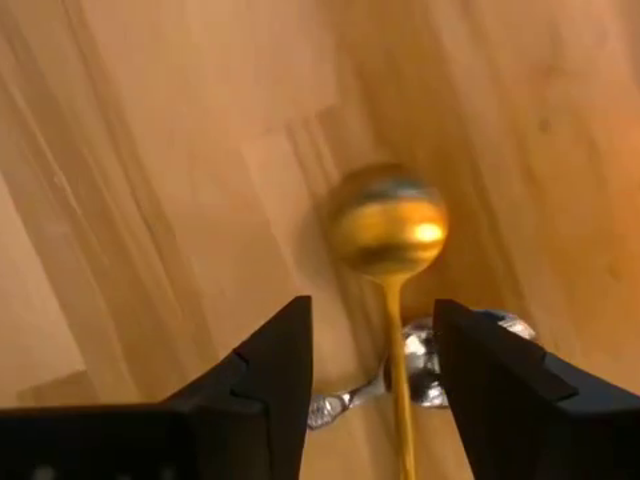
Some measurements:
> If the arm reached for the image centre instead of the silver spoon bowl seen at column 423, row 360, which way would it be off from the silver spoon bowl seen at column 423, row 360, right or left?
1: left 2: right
1
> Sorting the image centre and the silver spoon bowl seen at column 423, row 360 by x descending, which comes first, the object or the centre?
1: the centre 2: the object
2
